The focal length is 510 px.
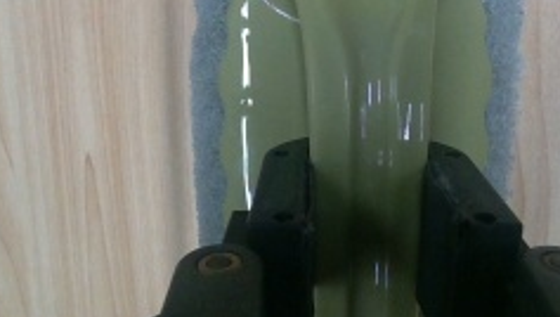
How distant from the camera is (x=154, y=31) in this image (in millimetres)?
201

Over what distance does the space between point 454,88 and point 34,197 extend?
0.664 feet

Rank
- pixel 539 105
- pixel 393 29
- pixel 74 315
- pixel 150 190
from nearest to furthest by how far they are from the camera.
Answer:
1. pixel 393 29
2. pixel 539 105
3. pixel 150 190
4. pixel 74 315

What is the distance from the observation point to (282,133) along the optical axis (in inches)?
4.50

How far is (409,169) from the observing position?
9.3 cm

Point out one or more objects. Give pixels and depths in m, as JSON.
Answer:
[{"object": "scrubber", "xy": [357, 36], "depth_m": 0.093}]

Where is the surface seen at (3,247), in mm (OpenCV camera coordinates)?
(-135, 44, 260)

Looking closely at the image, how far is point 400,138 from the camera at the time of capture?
0.305 ft

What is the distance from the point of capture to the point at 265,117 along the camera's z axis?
11.5 cm

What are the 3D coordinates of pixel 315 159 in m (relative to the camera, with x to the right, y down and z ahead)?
(0.007, 0.000, 0.095)

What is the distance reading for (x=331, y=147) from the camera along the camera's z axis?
0.09 meters

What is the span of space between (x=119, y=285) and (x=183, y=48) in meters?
0.11

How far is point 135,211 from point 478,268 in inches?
6.76

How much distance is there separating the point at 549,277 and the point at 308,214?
0.118ft

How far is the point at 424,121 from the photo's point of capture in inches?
3.71

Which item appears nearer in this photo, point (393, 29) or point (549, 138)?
point (393, 29)

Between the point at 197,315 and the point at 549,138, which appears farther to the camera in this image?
the point at 549,138

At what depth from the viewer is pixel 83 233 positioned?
0.23 m
